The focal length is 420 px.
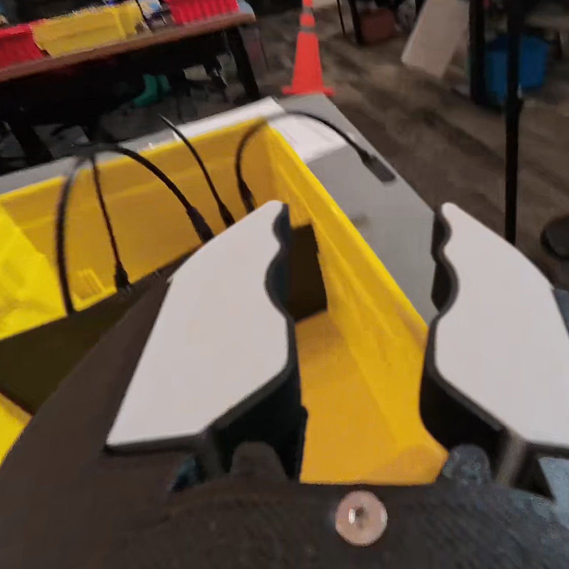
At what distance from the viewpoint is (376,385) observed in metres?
0.227

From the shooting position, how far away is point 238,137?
35.1cm

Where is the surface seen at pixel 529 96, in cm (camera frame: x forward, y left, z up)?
(211.2, -143.9, 110.7)

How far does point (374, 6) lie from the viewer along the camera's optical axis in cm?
412.2

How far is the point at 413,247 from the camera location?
0.324 m

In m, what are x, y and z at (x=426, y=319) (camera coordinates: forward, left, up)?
(0.266, -0.095, -0.022)

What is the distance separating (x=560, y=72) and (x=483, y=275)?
3.068 meters

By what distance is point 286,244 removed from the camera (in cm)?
12.1

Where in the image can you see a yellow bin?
(351, 276)

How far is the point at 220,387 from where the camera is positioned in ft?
0.250

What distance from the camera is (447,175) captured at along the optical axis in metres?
1.709

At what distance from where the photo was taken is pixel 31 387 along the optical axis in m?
0.273

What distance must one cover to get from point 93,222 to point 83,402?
315 millimetres

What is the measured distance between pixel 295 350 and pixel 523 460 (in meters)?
0.041
